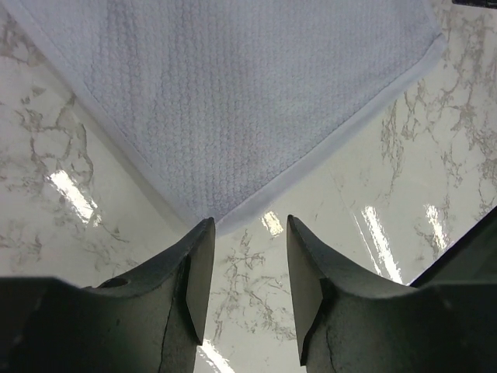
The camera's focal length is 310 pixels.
[request] How far past the fingertips, in the pointing direction, is the towel at (257,102)?
A) 9 centimeters B) 6 centimeters
[reply] A
